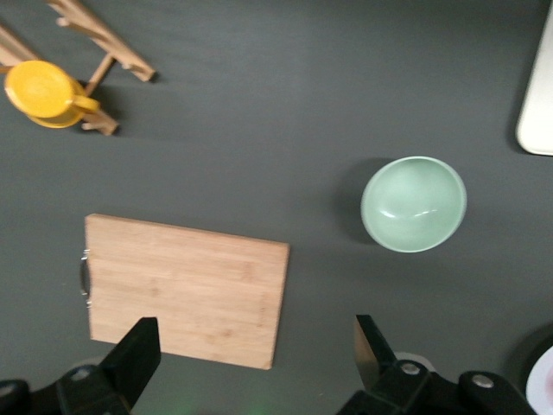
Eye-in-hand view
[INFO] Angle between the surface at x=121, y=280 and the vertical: 89 degrees
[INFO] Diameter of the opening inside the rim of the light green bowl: 12.5 cm
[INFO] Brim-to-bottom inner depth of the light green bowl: 4.1 cm
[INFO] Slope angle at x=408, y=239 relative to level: 52 degrees
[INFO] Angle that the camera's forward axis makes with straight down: 16 degrees
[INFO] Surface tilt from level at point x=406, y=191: 4 degrees
